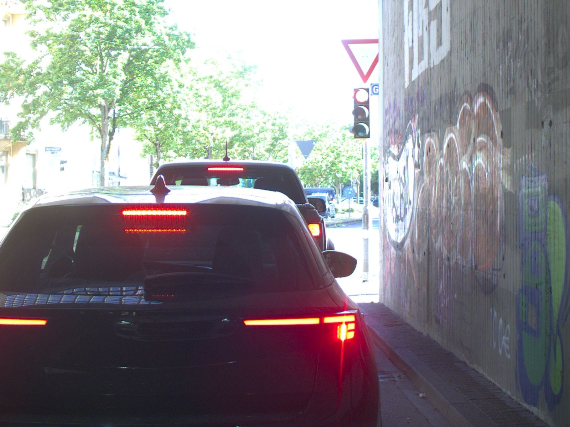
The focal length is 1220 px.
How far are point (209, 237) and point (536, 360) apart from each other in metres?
3.73

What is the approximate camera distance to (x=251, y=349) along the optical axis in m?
4.31

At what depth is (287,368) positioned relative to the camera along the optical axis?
4370 mm

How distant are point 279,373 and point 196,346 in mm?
311

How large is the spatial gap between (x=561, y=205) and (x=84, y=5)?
48.7 m

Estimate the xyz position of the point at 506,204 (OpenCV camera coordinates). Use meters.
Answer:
(1.60, -0.06, 8.85)

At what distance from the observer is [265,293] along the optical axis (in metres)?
4.49

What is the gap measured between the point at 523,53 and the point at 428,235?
15.1 ft

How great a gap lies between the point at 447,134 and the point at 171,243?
705 cm

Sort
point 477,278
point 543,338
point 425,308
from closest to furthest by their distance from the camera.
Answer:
point 543,338
point 477,278
point 425,308

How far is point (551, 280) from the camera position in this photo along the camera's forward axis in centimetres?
755

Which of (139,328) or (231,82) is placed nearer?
(139,328)

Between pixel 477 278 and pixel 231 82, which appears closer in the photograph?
pixel 477 278

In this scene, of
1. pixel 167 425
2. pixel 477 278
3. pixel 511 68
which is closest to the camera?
pixel 167 425

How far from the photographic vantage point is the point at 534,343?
8.00 m

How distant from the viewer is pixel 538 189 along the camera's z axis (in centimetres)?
791

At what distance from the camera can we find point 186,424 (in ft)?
14.0

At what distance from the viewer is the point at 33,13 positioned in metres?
63.8

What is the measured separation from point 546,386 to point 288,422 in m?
3.70

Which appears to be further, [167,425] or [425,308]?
[425,308]

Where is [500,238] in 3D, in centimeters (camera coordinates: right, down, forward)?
(160, 18, 905)

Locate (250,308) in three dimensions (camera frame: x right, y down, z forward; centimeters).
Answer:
(-12, 34, 443)

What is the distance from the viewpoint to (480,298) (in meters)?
9.92
